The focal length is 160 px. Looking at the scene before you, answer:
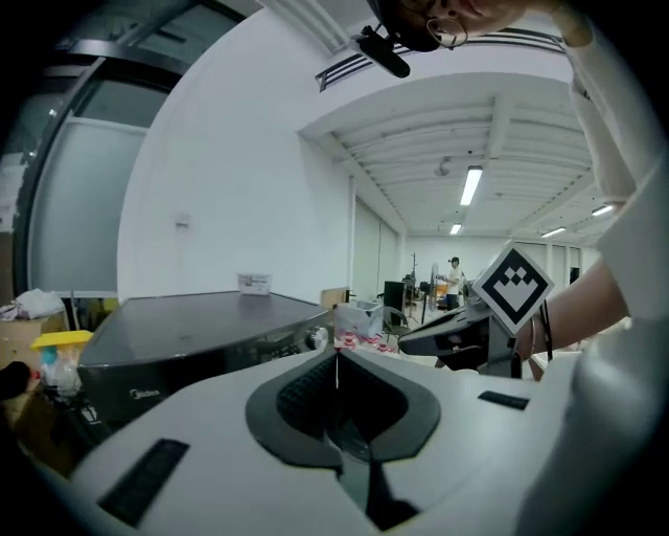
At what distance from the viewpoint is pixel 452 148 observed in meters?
1.462

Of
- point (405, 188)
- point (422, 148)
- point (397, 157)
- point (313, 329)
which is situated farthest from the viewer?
point (405, 188)

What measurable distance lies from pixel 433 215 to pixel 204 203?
463.1 centimetres

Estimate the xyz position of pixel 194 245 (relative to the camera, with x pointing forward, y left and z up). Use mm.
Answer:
(772, 853, 145)

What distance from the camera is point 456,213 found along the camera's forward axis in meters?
3.305

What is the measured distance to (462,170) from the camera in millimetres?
1805

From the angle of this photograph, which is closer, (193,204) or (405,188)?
(193,204)

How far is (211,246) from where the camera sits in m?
0.860

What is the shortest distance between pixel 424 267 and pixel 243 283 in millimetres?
4979

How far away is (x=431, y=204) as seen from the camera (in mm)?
3135

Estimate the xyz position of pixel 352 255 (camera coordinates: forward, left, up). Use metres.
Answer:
(2.278, -0.267, 0.193)

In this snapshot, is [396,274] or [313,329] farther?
[396,274]

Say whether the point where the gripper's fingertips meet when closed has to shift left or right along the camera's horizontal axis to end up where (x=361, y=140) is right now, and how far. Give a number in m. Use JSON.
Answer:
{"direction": "right", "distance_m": 0.331}

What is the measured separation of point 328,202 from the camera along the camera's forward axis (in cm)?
180.3

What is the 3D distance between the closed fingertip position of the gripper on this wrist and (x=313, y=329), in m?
0.317

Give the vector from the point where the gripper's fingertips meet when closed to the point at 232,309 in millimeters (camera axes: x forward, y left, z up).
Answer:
(296, 306, -64)

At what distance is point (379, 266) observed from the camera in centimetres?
377.4

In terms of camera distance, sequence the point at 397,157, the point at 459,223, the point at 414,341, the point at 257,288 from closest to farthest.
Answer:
the point at 414,341 → the point at 257,288 → the point at 397,157 → the point at 459,223

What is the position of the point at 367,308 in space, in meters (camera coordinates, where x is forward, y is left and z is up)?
(2.105, -0.454, -0.541)

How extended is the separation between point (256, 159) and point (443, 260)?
16.580ft

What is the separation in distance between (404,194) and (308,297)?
284.5 cm

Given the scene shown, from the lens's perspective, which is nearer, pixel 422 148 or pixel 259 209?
pixel 259 209

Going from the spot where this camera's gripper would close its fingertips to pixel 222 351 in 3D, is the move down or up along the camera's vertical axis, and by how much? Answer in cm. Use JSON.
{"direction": "down", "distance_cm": 8.0}

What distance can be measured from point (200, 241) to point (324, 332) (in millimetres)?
956

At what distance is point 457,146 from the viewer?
1394 mm

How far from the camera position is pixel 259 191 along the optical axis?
109.5 cm

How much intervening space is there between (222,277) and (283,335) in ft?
2.949
